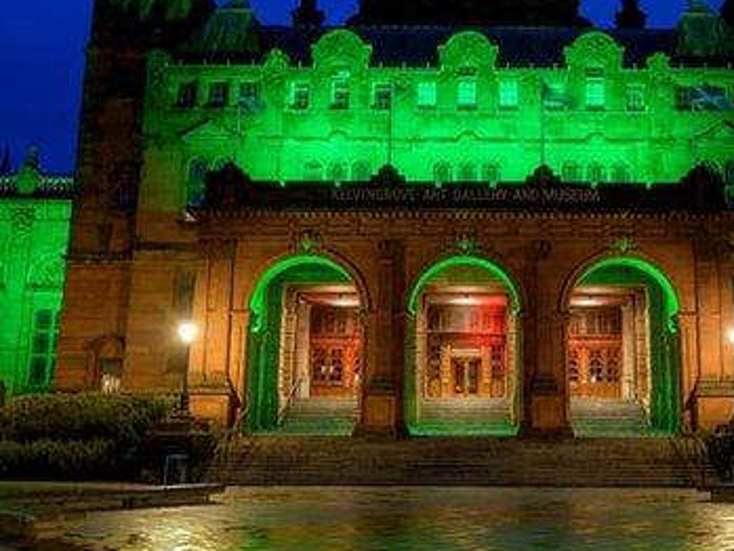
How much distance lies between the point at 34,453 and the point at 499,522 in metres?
14.2

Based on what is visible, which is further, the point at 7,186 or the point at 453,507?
the point at 7,186

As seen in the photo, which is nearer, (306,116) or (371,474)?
(371,474)

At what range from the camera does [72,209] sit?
4376 cm

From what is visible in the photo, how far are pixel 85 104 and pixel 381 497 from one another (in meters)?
28.3

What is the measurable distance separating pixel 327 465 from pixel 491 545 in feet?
51.2

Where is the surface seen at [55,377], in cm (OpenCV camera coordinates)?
(-1287, 422, 4113)

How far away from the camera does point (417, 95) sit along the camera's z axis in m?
40.9

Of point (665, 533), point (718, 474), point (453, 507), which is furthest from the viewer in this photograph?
point (718, 474)

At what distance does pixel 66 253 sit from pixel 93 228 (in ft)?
9.23

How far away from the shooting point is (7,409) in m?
27.6

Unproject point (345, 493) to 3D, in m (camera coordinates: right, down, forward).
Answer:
(-0.41, 5.07, 22.22)

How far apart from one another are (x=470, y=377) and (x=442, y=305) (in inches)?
133

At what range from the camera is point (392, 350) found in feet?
105

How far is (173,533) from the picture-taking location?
532 inches

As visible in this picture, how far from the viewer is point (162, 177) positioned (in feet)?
137

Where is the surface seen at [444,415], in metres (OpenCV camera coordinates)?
(3.15, 5.42, 36.47)

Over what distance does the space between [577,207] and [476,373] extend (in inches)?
426

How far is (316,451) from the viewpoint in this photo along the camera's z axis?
28.4 meters

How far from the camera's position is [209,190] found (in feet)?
113

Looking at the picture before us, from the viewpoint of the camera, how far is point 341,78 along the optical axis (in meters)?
41.5

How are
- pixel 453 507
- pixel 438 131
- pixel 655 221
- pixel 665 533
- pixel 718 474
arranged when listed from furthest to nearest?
pixel 438 131 → pixel 655 221 → pixel 718 474 → pixel 453 507 → pixel 665 533
